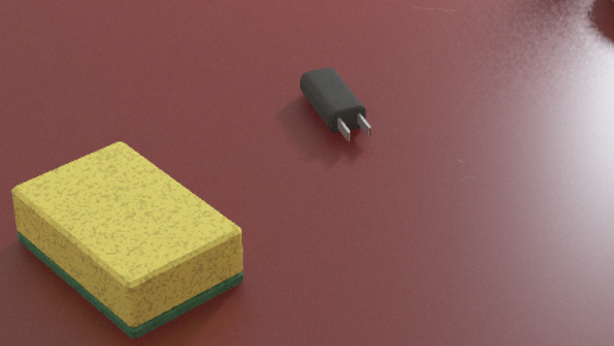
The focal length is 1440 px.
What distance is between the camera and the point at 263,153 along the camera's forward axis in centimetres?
81.6

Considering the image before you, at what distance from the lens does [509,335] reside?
689 millimetres

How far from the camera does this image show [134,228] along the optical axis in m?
0.704

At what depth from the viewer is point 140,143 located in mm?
824

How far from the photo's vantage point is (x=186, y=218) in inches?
27.95

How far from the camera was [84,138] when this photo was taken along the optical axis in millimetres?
829

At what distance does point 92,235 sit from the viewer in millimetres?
699

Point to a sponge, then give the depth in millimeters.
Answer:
[128,238], 697 millimeters

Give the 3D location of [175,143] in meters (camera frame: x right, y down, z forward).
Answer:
(-0.074, -0.017, 0.824)

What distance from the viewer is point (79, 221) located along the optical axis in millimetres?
708
